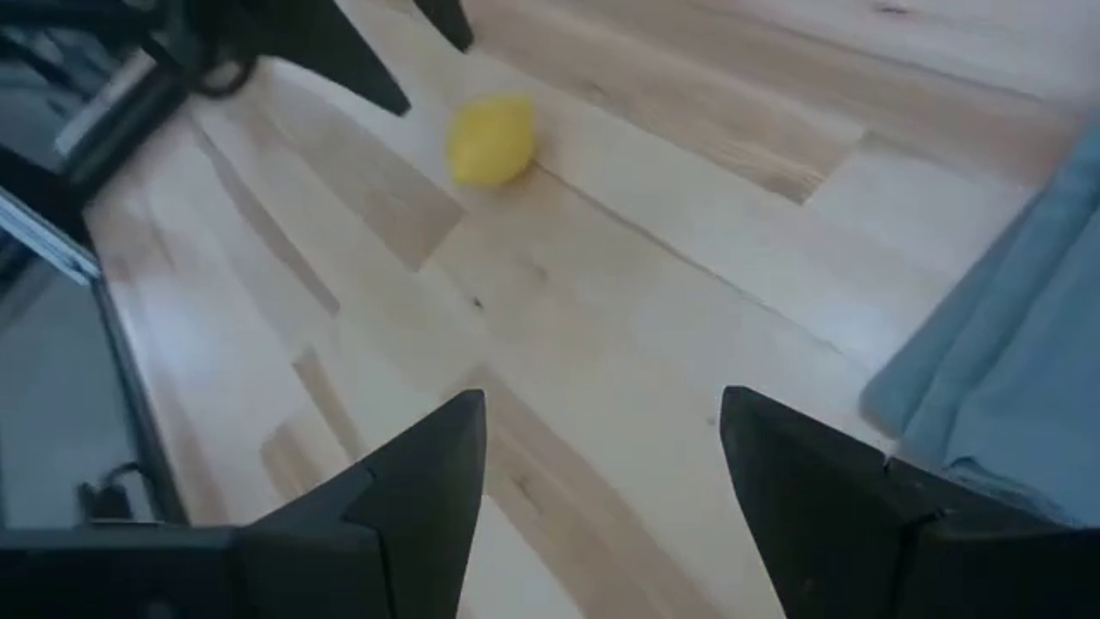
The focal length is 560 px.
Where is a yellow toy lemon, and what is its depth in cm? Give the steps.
Pixel: (490, 147)
Edge pixels: (492, 97), (492, 186)
Span in pixels = 186 - 97 = 89 px
Physical span ≈ 4.5 cm
Distance from the camera = focal length * physical span / span in pixels = 560 * 4.5 / 89 = 28.3 cm
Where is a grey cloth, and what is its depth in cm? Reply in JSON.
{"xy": [983, 394], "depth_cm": 17.0}
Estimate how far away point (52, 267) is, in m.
0.511
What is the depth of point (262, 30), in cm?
24.5
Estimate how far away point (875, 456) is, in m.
0.075
